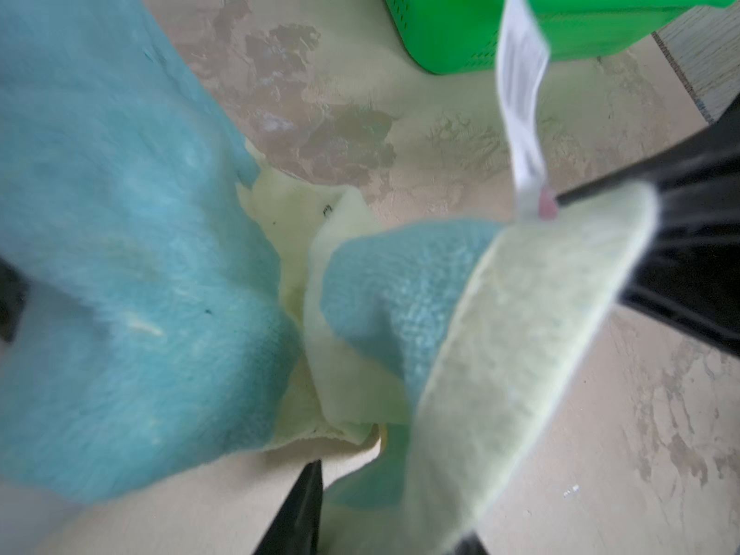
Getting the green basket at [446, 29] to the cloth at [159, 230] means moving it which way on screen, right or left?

left

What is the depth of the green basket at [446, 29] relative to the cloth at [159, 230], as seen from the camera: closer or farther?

farther

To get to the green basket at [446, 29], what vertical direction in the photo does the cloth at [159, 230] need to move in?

up

